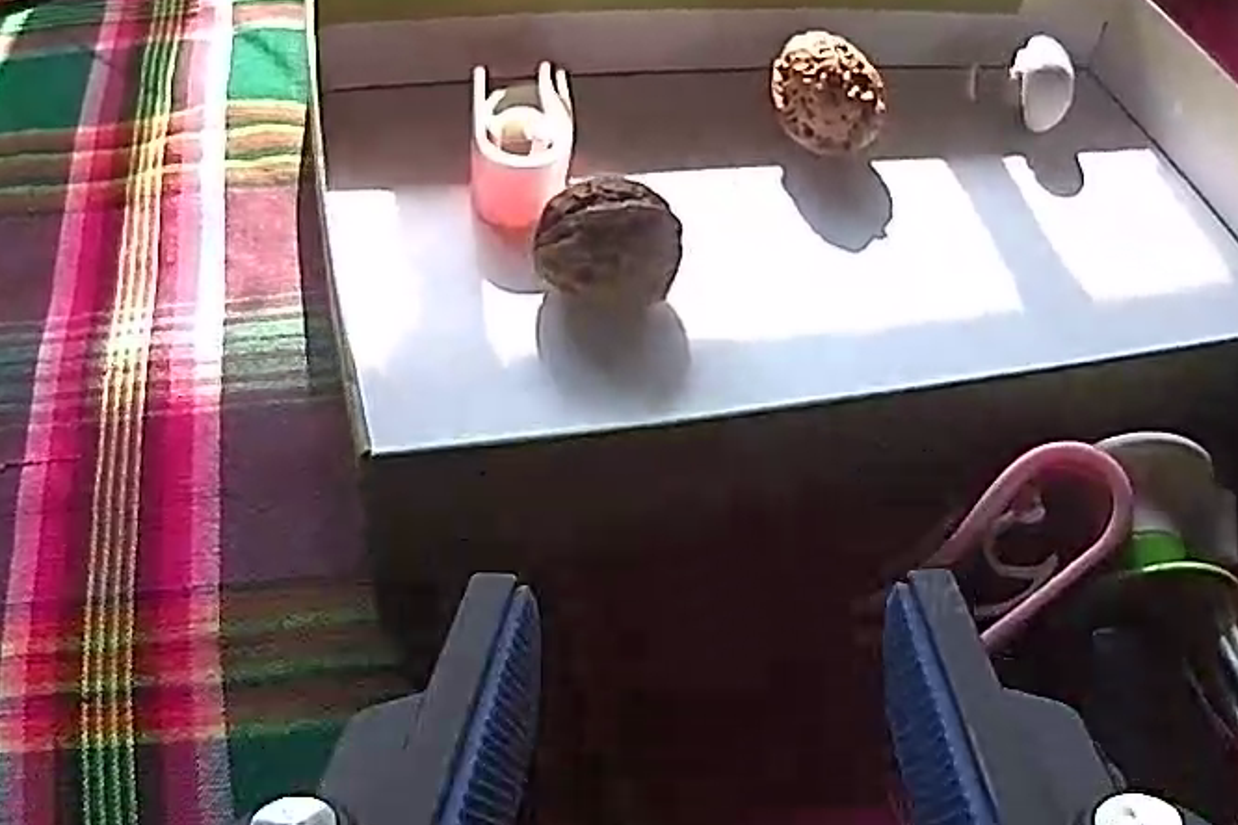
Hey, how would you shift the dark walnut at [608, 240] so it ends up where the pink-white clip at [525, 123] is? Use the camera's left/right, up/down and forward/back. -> 0.9 in left, 1.1 in up, 1.2 in forward
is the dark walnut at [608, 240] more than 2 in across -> no
